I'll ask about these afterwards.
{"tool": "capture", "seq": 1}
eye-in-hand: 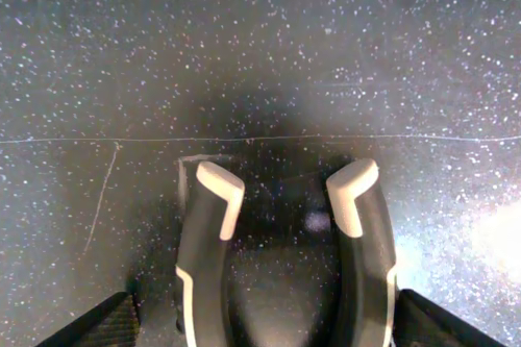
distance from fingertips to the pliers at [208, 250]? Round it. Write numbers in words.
One inch.
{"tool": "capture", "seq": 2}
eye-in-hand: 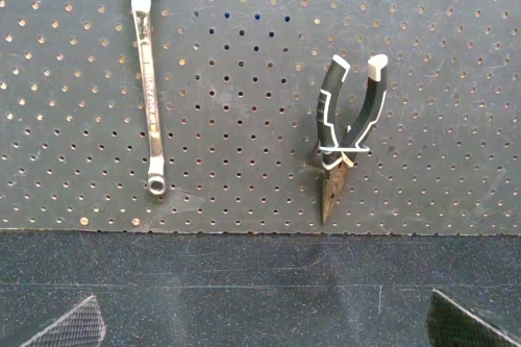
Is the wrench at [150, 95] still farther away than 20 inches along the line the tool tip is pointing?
No.
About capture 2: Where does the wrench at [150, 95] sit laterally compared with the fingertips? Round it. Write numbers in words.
Four inches to the left.
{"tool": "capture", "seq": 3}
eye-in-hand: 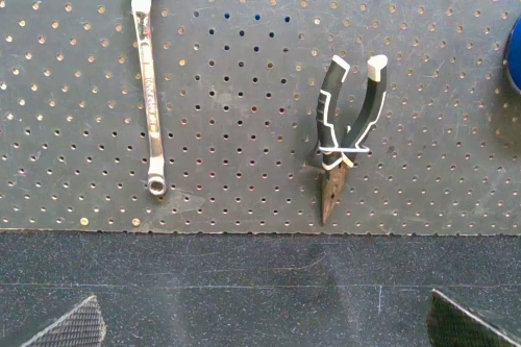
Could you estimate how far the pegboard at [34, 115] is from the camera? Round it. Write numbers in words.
Twelve inches.
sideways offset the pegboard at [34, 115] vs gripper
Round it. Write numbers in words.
Eight inches to the left.
